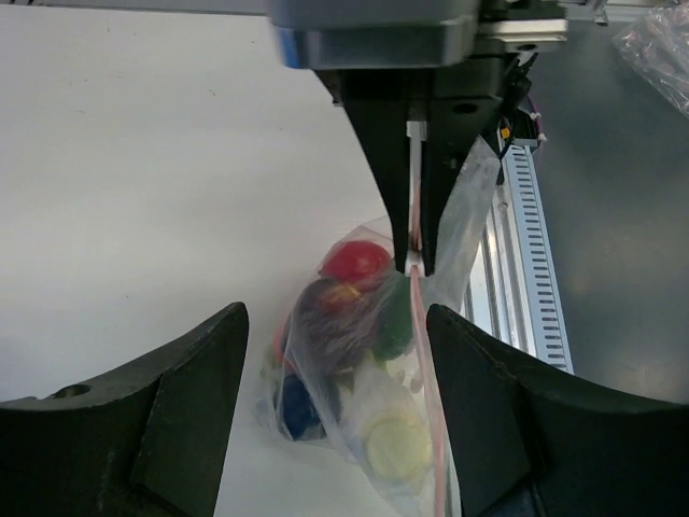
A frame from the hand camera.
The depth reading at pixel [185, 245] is 52.1 cm.
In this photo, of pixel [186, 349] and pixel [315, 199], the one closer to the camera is pixel [186, 349].
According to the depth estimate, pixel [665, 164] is 59.7 cm from the camera.
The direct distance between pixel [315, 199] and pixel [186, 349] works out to 46.6 cm.
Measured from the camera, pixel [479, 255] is 52.9 cm away.
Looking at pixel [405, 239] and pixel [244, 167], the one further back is pixel [244, 167].
